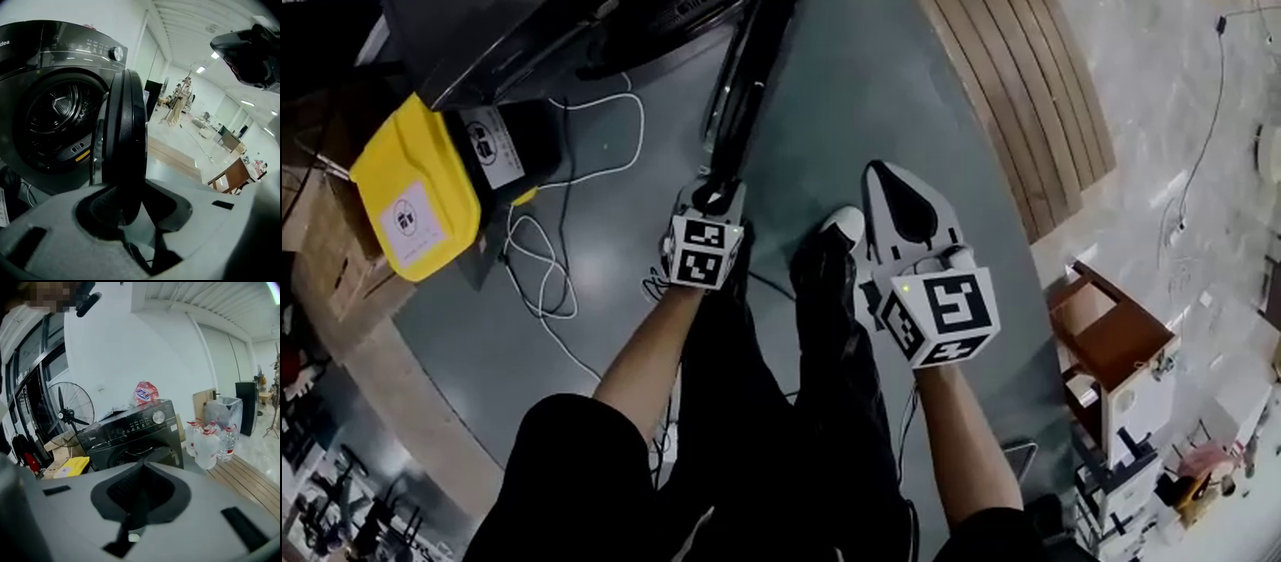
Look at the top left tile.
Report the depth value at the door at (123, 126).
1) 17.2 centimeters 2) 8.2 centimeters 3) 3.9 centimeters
2
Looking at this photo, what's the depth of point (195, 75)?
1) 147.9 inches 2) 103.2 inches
1
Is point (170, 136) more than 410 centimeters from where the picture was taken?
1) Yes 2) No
2
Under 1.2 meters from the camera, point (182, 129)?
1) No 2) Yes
1
